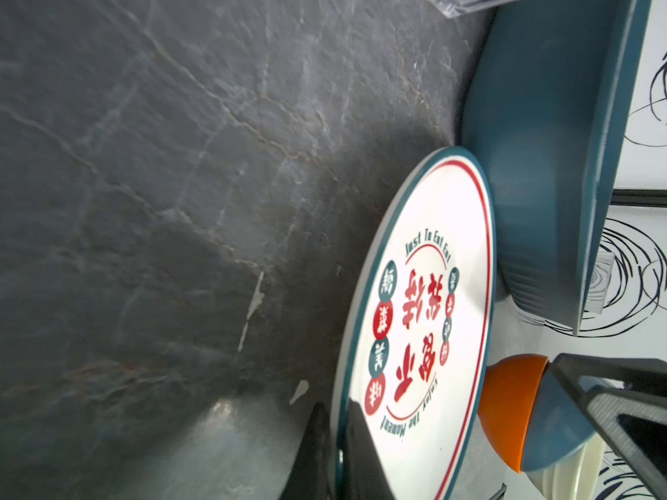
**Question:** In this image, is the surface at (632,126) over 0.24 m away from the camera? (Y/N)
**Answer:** Y.

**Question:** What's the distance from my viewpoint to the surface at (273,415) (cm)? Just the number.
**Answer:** 10.9

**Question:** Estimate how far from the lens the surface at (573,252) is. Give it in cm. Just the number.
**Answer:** 17.6

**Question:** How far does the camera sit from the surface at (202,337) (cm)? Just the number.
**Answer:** 8.4

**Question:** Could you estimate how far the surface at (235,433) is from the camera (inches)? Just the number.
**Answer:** 3.8

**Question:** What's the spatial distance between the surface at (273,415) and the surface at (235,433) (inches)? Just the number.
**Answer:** 0.6

